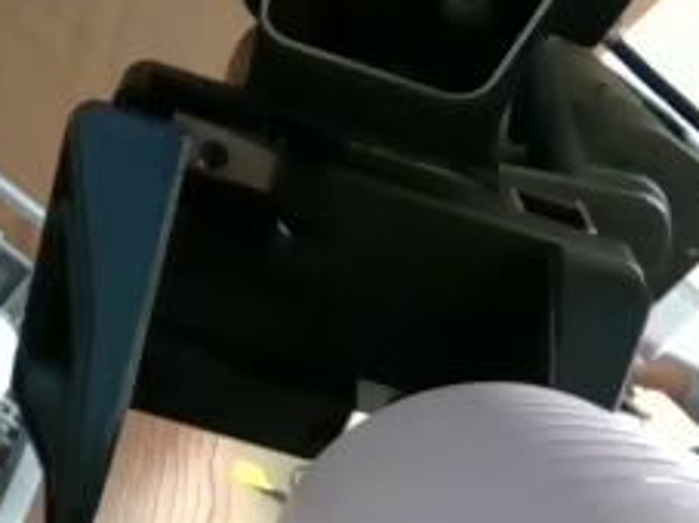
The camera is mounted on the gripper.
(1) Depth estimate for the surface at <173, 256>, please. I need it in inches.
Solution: The camera is 7.9 in from the surface at <173, 256>.
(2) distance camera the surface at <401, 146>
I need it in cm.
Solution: It's 20.5 cm away.
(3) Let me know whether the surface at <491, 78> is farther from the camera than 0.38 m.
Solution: no
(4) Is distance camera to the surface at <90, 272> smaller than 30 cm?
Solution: yes
